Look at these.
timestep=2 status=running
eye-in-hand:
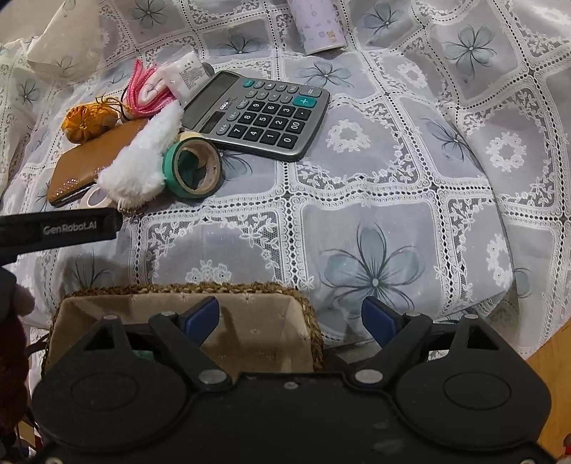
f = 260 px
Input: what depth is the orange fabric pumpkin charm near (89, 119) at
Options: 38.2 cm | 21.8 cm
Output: 21.8 cm
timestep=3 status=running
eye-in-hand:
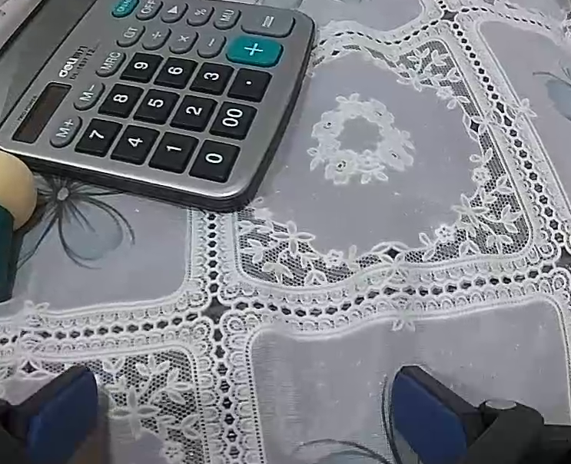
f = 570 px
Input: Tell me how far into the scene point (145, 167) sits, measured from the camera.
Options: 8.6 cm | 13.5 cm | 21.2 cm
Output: 21.2 cm
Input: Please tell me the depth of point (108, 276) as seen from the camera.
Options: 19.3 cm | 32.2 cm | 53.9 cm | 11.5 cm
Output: 19.3 cm
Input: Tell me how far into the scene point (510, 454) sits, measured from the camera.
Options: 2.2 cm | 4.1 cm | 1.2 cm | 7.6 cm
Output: 7.6 cm
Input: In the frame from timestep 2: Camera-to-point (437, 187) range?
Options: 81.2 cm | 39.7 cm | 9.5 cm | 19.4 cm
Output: 19.4 cm
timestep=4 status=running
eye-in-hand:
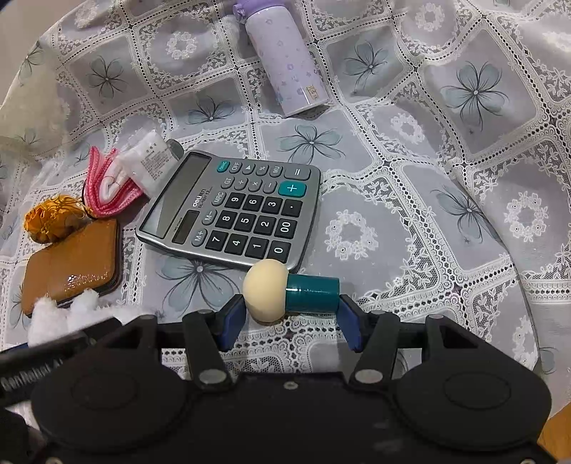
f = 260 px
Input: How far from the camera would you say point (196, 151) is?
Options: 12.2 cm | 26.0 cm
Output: 26.0 cm
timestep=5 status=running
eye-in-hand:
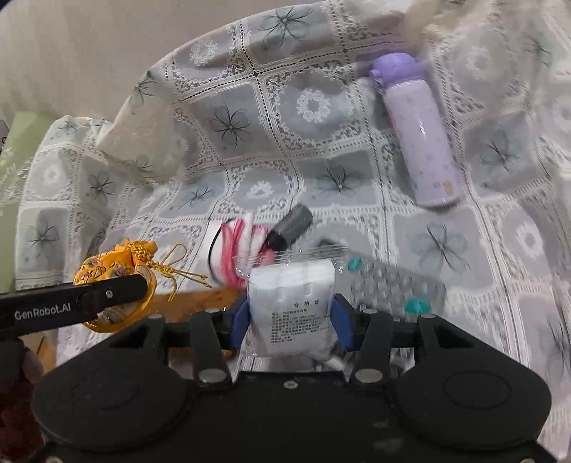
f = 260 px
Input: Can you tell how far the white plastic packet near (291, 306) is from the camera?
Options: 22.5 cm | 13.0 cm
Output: 13.0 cm
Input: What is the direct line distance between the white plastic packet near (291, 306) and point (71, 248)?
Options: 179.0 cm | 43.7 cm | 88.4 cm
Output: 43.7 cm
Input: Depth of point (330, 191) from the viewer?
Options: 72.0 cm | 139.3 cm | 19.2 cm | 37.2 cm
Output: 37.2 cm
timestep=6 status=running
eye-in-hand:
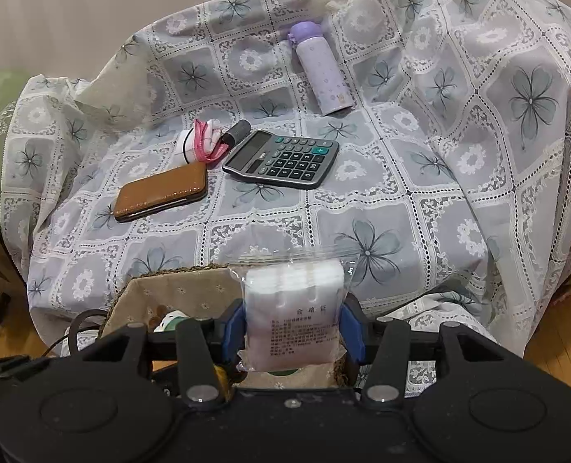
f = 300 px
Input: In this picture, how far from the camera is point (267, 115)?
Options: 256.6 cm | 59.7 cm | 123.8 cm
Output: 59.7 cm
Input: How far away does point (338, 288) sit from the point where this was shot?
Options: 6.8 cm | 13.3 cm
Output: 13.3 cm
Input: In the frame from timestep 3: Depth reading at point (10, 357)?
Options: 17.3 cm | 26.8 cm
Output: 17.3 cm
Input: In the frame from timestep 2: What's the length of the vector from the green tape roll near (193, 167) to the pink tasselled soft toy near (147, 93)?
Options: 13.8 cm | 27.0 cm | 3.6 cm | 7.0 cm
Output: 13.8 cm
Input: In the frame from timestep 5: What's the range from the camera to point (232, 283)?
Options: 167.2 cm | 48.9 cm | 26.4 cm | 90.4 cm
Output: 26.4 cm
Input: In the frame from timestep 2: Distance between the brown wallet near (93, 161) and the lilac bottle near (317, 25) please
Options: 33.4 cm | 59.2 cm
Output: 33.4 cm
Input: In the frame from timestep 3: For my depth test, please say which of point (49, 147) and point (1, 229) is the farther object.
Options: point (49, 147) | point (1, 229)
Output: point (49, 147)
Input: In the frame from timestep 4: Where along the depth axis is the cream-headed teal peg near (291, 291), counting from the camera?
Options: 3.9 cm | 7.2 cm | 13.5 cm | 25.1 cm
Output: 13.5 cm
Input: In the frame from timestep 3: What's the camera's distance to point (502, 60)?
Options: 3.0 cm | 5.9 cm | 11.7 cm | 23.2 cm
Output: 23.2 cm
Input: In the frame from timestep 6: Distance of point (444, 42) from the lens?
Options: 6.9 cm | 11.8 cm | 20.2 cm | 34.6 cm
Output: 34.6 cm
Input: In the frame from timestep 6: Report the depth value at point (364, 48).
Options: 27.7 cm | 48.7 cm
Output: 48.7 cm
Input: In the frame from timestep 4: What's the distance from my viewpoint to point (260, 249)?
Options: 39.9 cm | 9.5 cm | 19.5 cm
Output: 19.5 cm
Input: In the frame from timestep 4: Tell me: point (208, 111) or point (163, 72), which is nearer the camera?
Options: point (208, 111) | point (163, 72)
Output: point (163, 72)
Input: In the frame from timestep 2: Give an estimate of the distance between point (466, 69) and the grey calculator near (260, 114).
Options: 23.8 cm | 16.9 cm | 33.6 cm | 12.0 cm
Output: 23.8 cm
